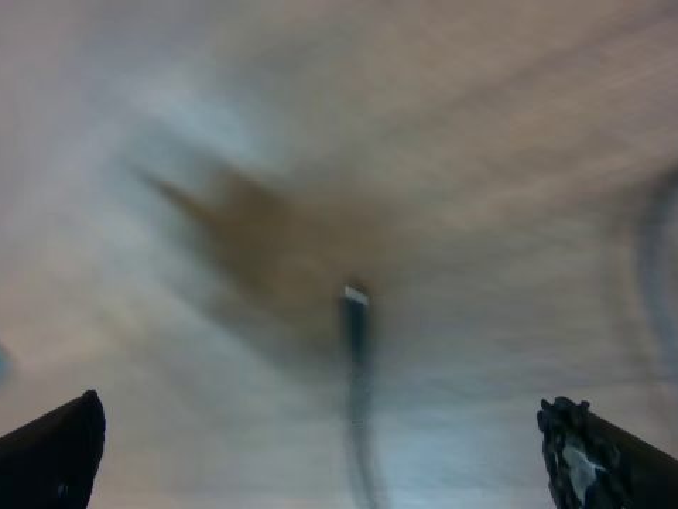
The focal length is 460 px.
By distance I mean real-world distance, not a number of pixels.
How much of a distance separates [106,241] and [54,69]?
4.80 inches

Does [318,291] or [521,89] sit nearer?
[521,89]

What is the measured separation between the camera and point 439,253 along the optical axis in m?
0.217

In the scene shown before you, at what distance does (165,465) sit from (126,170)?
8.47 inches

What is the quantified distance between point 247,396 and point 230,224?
0.109m

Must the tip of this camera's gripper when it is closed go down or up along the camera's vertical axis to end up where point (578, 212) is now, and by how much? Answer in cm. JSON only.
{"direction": "up", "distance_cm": 5.2}

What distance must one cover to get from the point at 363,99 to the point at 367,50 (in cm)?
2.2

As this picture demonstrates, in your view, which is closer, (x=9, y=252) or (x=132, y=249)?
(x=132, y=249)

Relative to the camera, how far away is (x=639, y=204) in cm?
18.0

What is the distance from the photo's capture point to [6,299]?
1.262 ft

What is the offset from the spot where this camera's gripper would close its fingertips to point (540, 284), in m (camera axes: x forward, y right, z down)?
(0.106, 0.090, -0.021)

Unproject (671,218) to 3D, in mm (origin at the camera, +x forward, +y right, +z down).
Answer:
(177, 127, -14)

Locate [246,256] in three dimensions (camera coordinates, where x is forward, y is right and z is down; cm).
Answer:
(26.5, -5.4, 0.1)

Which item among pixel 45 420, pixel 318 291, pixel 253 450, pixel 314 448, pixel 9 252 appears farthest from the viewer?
pixel 9 252

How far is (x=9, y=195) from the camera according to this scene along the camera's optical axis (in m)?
0.355

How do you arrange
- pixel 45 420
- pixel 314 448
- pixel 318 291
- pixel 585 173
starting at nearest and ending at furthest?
pixel 45 420 → pixel 585 173 → pixel 318 291 → pixel 314 448

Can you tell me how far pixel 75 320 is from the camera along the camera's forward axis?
34.7 cm

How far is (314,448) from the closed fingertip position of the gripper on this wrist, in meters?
0.194

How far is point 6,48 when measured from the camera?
0.323 metres

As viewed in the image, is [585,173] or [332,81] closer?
[585,173]

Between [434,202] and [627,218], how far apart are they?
7.7cm

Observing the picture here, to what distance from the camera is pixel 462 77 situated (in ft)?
0.649

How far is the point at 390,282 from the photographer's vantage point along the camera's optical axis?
9.07 inches

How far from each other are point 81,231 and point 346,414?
22.9 cm

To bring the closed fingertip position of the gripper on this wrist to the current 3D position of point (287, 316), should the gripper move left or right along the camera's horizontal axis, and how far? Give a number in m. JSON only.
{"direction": "left", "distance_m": 0.026}

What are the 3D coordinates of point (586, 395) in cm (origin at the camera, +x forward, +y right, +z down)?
(20.2, 10.8, 6.1)

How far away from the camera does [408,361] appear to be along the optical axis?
234 mm
